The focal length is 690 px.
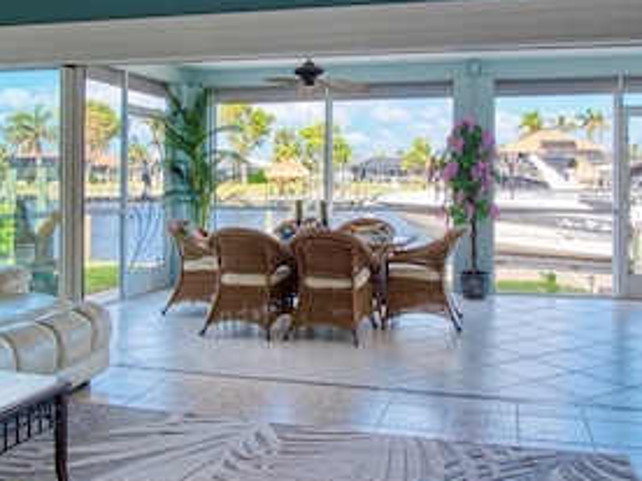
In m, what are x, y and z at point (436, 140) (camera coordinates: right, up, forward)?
(1.29, 1.14, 7.58)

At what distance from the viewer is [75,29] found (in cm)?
450

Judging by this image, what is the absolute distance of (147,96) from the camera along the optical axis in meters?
7.20

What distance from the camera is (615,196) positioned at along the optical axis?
720 centimetres

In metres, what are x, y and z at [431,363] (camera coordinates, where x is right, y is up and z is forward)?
(0.74, -0.80, 4.66)

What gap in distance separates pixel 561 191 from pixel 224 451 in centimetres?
534

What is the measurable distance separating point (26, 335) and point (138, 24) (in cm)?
210

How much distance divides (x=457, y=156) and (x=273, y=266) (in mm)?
2720

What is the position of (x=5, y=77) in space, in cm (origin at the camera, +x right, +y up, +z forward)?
(-229, 120, 493)

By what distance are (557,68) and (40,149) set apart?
517 centimetres

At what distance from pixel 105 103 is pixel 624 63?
516 cm

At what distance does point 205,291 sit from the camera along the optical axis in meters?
6.06

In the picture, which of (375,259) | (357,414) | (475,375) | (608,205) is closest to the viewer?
(357,414)

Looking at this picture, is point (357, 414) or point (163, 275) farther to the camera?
point (163, 275)

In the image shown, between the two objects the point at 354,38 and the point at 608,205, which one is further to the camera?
the point at 608,205

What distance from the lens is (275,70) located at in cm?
785

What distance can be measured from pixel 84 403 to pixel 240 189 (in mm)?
4436

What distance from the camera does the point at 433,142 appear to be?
7.59m

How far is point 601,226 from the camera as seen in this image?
23.9 feet

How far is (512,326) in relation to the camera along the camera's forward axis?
5.83m

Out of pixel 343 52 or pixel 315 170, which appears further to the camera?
pixel 315 170

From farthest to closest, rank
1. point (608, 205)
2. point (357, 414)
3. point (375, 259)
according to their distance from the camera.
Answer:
1. point (608, 205)
2. point (375, 259)
3. point (357, 414)

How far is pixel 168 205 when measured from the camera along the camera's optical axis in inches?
304
